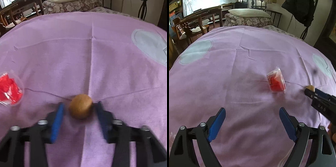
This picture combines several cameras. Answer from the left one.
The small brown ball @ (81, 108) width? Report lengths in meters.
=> 0.028 m
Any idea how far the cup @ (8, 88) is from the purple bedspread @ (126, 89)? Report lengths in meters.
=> 0.177 m
